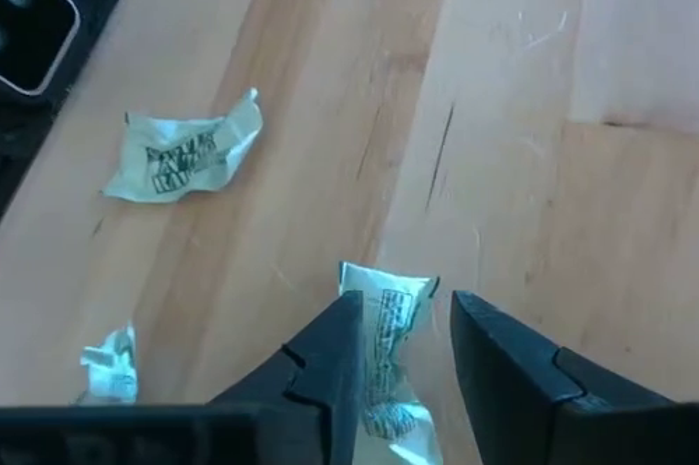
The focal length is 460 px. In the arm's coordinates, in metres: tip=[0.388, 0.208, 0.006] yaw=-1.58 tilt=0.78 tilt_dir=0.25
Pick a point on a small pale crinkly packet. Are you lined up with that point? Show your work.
Small pale crinkly packet: at (182, 154)
Spot straight below the gripper: (422, 322)
Offset right in the image: about -0.077 m
Offset up in the image: about 0.058 m
Image right, in the arm's axes = (cos(yaw), sin(yaw)) = (cos(-1.58), sin(-1.58)) = (-0.009, -1.000)
Image up, in the arm's axes = (-sin(yaw), cos(yaw)) = (1.000, -0.009)
Move = offset right * image right + offset up * image up = -0.077 * (-0.009, -1.000) + 0.058 * (1.000, -0.009) = (0.059, 0.076) m
New position = tip + move = (0.388, 0.208) + (0.059, 0.076) = (0.447, 0.284) m
Length of the move = sqrt(0.059^2 + 0.076^2) = 0.096 m
Lined up (within 0.02 m)? 0.096 >= 0.02, so no
